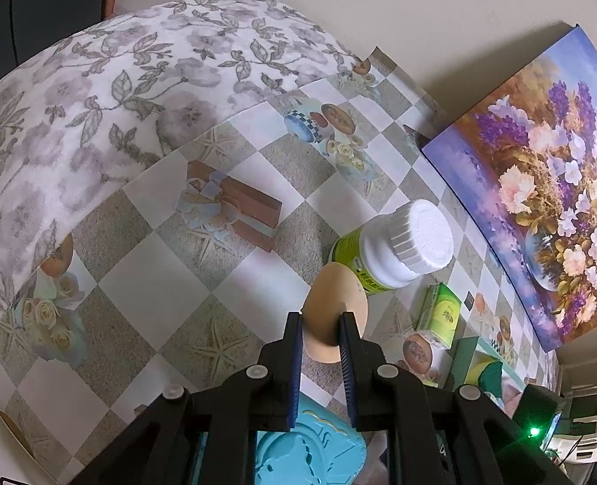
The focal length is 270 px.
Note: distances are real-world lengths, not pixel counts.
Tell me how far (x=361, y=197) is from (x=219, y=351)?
21.2 centimetres

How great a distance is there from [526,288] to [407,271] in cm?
43.2

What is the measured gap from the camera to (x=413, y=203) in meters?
0.165

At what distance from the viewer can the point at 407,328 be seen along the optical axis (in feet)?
0.849

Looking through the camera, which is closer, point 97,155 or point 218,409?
point 218,409

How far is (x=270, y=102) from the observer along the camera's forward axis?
282mm

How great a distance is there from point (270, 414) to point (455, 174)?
430mm

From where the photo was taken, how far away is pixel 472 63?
1.065ft

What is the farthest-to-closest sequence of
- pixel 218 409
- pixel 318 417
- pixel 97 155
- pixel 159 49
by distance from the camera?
pixel 159 49, pixel 97 155, pixel 318 417, pixel 218 409

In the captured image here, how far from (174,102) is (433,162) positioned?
14.69 inches

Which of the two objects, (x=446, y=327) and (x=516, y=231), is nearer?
(x=446, y=327)

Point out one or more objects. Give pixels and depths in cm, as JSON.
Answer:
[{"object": "beige sponge puff", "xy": [334, 301], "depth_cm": 12.2}]

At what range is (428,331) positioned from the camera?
244mm

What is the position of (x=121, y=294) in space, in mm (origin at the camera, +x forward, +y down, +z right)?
(163, 36, -129)

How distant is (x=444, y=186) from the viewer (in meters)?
0.381

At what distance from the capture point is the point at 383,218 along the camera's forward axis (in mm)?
186

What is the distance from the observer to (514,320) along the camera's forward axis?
37.1 cm

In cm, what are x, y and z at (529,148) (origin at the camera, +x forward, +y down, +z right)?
(28.3, -14.9, 34.9)
